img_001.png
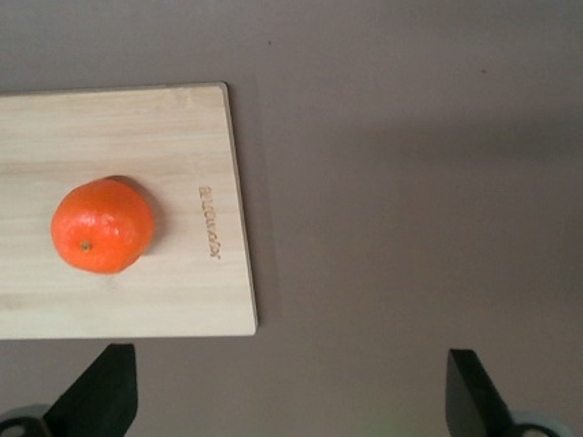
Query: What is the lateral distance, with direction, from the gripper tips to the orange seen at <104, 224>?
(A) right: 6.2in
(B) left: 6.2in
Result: (B)
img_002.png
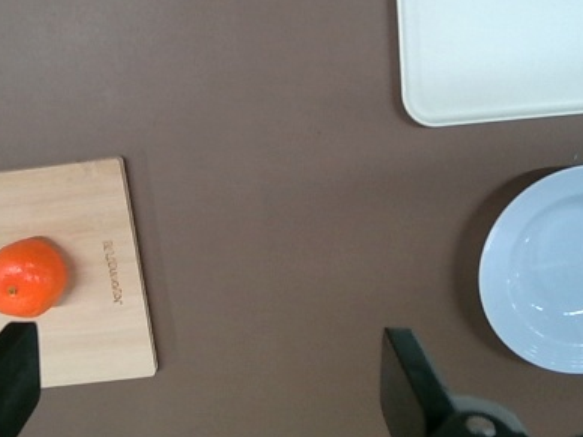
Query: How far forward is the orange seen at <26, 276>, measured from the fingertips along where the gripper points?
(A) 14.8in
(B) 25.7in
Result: (A)
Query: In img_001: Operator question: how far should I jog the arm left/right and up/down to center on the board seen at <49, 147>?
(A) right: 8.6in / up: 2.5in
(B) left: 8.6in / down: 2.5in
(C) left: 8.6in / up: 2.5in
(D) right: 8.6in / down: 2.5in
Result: (C)
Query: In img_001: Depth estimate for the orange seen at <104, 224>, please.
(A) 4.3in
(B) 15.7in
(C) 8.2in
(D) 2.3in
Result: (B)
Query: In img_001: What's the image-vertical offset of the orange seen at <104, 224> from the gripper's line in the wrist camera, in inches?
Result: up: 0.3in
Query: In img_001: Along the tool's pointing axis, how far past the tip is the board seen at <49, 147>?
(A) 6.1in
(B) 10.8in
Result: (B)
